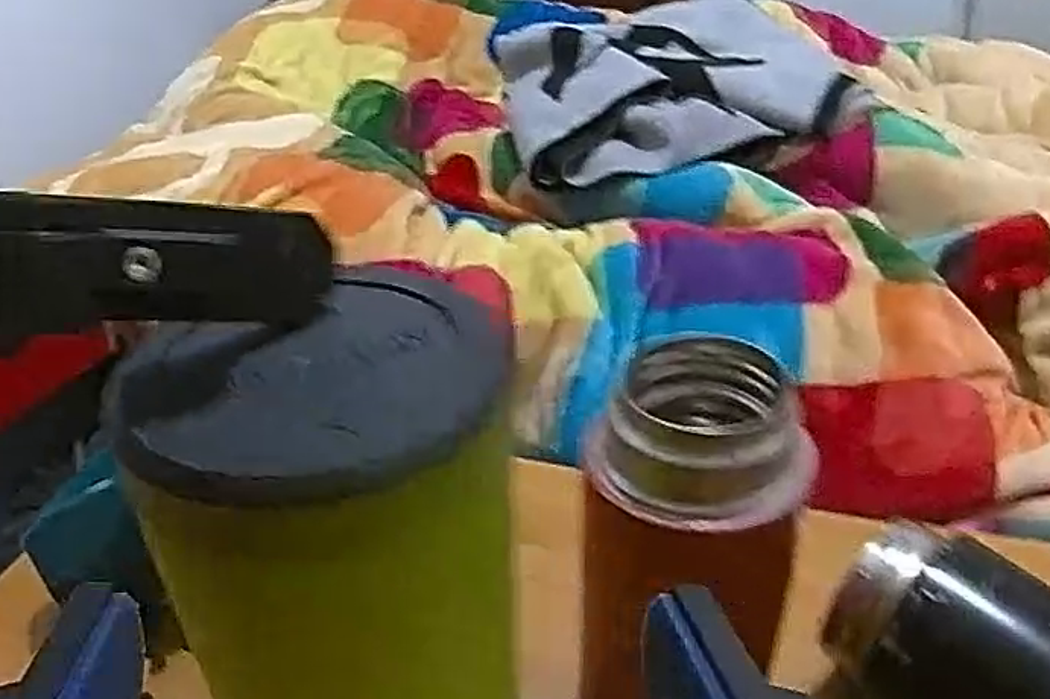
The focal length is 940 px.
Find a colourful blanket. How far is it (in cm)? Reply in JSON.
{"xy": [982, 277], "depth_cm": 55.9}
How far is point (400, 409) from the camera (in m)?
0.134
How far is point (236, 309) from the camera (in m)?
0.149
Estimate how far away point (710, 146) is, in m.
0.725
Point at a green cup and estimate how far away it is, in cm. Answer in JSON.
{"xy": [315, 483], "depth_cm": 12.4}
